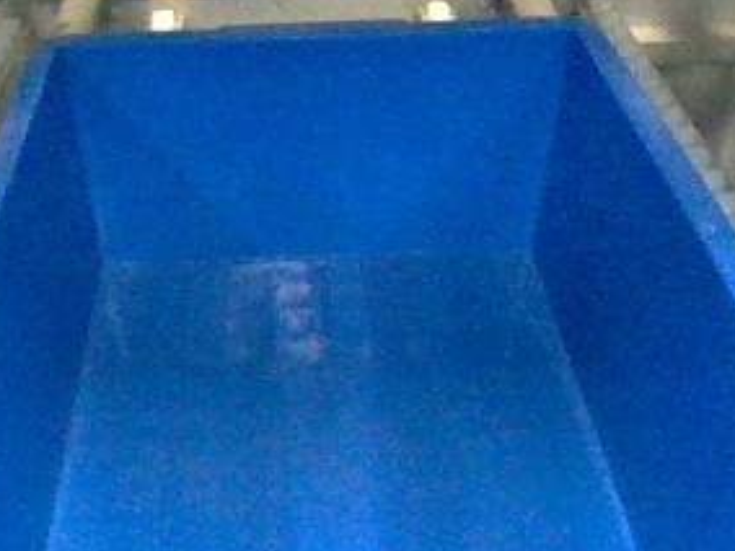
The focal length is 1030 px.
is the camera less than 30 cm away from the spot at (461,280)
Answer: nope
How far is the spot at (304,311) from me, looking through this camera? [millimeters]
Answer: ~731 mm
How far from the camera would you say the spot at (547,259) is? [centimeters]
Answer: ~74.6 cm
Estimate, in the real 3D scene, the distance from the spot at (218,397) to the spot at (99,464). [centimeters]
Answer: ~9.3 cm
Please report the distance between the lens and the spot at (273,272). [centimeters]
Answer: ~77.3 cm
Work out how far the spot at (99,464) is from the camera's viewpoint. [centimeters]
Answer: ~59.0 cm
